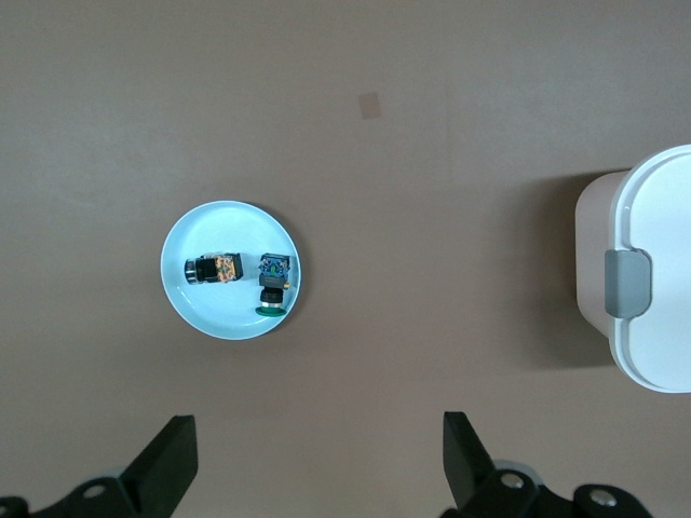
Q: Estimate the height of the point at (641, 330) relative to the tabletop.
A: 152 mm.
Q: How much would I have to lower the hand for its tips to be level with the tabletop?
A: 390 mm.
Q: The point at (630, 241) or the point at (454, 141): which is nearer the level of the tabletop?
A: The point at (454, 141).
